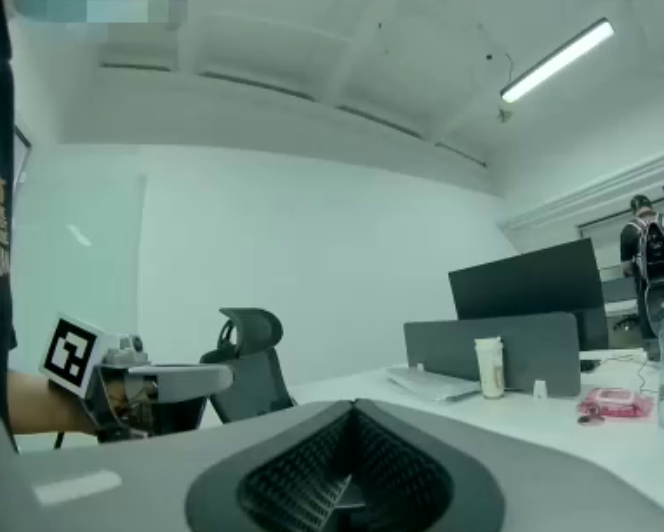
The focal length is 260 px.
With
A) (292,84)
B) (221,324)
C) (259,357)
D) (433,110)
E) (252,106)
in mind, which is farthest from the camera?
(433,110)

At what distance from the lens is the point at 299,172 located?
7.661 ft

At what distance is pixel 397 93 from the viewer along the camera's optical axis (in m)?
2.715

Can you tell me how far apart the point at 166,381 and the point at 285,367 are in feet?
5.766

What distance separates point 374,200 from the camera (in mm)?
2533

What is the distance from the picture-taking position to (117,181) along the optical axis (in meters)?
1.730

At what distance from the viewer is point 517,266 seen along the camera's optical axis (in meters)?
0.822

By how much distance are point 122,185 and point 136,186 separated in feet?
0.388

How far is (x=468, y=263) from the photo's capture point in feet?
9.018

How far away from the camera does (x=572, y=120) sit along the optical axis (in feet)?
7.178

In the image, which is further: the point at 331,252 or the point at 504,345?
the point at 331,252

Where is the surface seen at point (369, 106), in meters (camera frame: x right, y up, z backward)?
(0.431, 1.963, -2.931)

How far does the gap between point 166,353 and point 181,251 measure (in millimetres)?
728

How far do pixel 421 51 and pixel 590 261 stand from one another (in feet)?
8.649

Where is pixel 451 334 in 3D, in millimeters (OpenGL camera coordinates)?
(474, -276, -965)

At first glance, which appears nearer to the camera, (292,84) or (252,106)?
(252,106)

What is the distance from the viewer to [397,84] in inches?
101.99

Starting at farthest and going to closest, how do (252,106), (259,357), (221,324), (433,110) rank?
(433,110), (252,106), (221,324), (259,357)

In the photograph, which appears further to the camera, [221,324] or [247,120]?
[247,120]

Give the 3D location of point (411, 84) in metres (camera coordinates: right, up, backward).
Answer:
(0.861, 2.077, -2.562)

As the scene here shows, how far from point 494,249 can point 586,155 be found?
162.9 centimetres

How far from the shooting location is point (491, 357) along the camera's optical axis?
0.693 m

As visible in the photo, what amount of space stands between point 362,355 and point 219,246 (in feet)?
4.616
